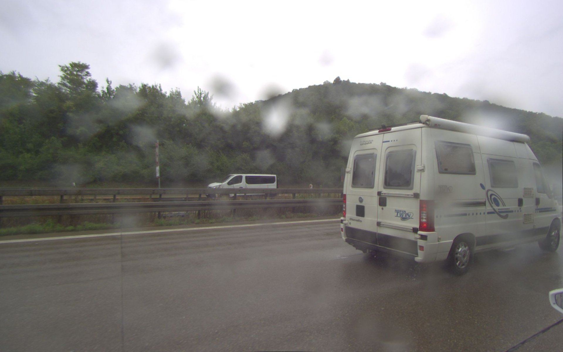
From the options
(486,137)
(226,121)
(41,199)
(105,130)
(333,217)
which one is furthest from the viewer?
(226,121)

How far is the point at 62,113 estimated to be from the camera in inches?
1179

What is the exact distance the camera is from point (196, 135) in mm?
37425

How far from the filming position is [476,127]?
16.9 ft

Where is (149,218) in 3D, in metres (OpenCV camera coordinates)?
(-4.20, 1.22, 9.02)

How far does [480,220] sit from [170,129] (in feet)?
117

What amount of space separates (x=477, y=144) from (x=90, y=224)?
31.5 ft

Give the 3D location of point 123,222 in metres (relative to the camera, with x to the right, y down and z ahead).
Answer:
(-4.71, 1.25, 8.50)

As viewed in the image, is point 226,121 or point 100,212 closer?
point 100,212

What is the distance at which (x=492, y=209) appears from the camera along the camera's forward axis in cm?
510

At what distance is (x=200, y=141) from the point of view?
3806cm

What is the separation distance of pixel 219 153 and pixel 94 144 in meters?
13.6

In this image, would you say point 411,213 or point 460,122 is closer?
point 411,213

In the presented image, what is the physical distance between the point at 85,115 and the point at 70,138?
2824mm

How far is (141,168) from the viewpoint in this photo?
102ft

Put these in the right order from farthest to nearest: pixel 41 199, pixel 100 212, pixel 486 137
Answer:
pixel 100 212
pixel 41 199
pixel 486 137

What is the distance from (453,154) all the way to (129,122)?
35982 millimetres

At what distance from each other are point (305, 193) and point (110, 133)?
35.5 m

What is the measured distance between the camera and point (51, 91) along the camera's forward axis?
2958cm

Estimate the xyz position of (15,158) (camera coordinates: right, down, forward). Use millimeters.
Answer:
(-24279, -1736, 26091)

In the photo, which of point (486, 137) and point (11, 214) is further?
point (11, 214)

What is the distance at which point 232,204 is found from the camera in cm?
1101

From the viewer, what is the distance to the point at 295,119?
43935 mm
